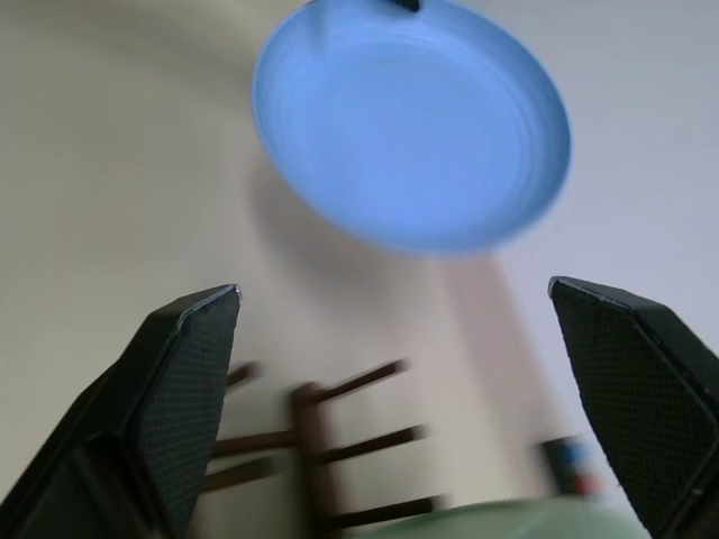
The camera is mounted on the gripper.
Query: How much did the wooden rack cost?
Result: I can't tell its cost from the photo.
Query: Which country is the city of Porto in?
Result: Porto is in Portugal.
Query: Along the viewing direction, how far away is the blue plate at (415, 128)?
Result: About 29.3 cm
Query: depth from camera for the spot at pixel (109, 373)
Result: About 6.4 cm
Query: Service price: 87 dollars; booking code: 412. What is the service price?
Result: 87 dollars.
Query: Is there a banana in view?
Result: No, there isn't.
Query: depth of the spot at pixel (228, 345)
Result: About 9.3 cm
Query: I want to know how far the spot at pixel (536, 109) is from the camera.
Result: About 30.1 cm
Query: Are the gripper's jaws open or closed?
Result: Open.
